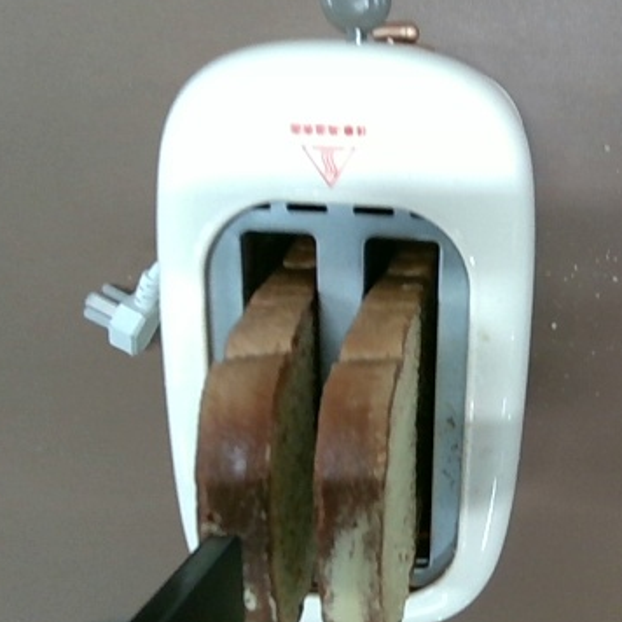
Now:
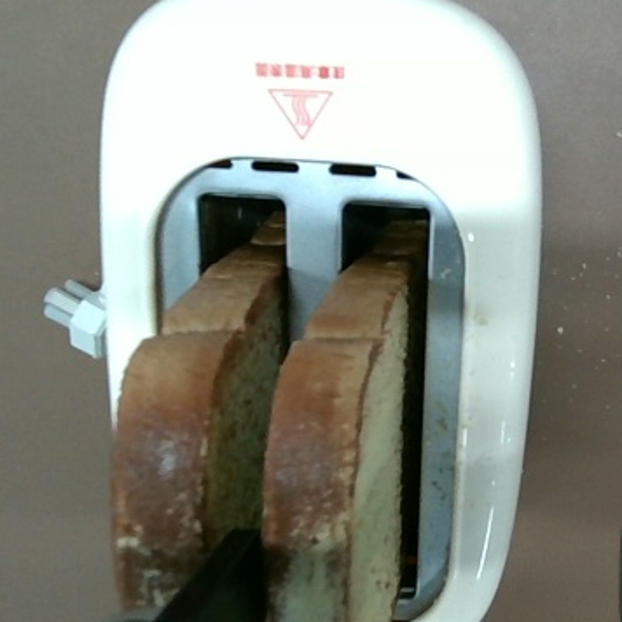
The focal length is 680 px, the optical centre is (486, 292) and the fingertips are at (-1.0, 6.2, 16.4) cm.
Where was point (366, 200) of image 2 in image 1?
[384, 234]
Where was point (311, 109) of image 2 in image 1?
[338, 161]
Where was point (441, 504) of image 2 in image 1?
[450, 488]
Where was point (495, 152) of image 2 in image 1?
[494, 195]
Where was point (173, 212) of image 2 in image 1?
[220, 247]
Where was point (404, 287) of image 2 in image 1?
[418, 308]
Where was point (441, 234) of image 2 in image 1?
[448, 264]
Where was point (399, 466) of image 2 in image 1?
[414, 457]
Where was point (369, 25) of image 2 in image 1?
[386, 89]
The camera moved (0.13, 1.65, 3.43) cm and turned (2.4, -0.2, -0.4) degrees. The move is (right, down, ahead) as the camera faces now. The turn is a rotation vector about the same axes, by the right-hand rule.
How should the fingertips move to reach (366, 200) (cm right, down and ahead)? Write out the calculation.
Same point in image 1: (384, 234)
Lens distortion: small
Corrected for the turn = (384, 234) rotated by (-2.4, 0.2, 0.4) degrees = (387, 262)
Parallax in y = 262 - 200 = 62 px
Pixels from centre = 262 - 292 = -30 px
Depth = (focal length * move down - pixels from centre * move ahead) / parallax = (680 * 1.65 - (-30) * 3.43) / 62 = (1122 - (-102.9)) / 62 = 1224.9 / 62 = 19.8 cm
Right of the camera = (x - centre x) * depth / focal length = (366 - 486) * 19.8 / 680 = -3.5 cm
Down from the camera = (y - centre y) * depth / focal length = (200 - 292) * 19.8 / 680 = -2.7 cm
Offset = (right, down, depth) - fingertips = (-3.5, -2.7, 19.8) - (-1.0, 6.2, 16.4) = (-2.5, -8.9, 3.4) cm
Between the fingers? no
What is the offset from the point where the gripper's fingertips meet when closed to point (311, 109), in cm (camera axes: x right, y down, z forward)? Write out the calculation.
Same point in image 1: (338, 161)
Lens distortion: small
Corrected for the turn = (338, 161) rotated by (-2.4, 0.2, 0.4) degrees = (342, 189)
Parallax in y = 189 - 109 = 80 px
Pixels from centre = 189 - 292 = -103 px
Depth = (focal length * move down - pixels from centre * move ahead) / parallax = (680 * 1.65 - (-103) * 3.43) / 80 = (1122 - (-353.29)) / 80 = 1475.29 / 80 = 18.4 cm
Right of the camera = (x - centre x) * depth / focal length = (311 - 486) * 18.4 / 680 = -4.7 cm
Down from the camera = (y - centre y) * depth / focal length = (109 - 292) * 18.4 / 680 = -5.0 cm
Offset = (right, down, depth) - fingertips = (-4.7, -5.0, 18.4) - (-1.0, 6.2, 16.4) = (-3.7, -11.2, 2.0) cm
Between the fingers? no
